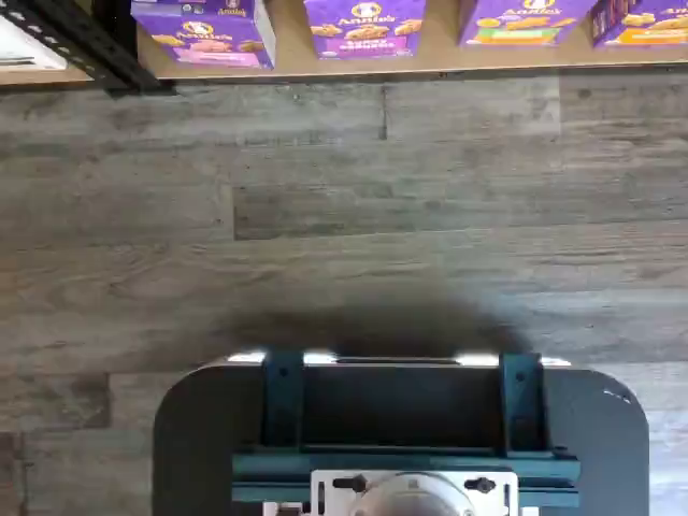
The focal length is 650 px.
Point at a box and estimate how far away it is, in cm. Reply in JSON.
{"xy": [349, 29], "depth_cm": 81.1}
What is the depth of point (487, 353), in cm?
98.3
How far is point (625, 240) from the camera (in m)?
0.983
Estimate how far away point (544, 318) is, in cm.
98.3
